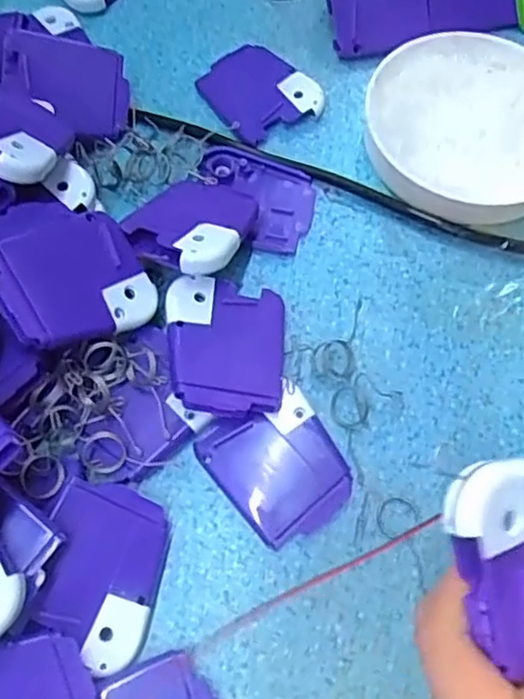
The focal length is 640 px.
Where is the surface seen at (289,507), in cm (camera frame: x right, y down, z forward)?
(1.1, 6.5, 26.8)

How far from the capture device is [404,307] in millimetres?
302

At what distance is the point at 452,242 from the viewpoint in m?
0.308

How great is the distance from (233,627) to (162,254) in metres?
0.153

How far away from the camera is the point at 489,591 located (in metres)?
0.163

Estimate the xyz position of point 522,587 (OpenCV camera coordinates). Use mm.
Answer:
(66, 60, 165)

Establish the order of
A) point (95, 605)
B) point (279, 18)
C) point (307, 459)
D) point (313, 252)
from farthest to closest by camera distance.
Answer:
1. point (279, 18)
2. point (313, 252)
3. point (307, 459)
4. point (95, 605)

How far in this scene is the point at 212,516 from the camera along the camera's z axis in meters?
0.271

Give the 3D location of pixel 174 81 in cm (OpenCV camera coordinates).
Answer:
(-4.9, -15.0, 35.3)

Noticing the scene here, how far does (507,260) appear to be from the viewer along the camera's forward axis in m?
0.306

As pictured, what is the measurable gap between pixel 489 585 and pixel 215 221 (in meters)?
0.188

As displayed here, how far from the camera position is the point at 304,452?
0.901 ft

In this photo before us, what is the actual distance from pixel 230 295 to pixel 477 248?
121 mm

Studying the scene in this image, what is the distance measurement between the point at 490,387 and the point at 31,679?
0.214 metres

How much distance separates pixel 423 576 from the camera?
0.262 meters

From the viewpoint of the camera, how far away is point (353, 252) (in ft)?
1.025

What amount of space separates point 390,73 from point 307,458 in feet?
0.647

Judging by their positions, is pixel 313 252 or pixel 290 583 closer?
pixel 290 583

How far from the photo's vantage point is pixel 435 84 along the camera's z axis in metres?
0.328

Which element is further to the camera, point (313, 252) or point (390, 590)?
point (313, 252)

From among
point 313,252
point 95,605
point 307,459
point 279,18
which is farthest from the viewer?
point 279,18

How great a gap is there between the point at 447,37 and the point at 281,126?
0.098m
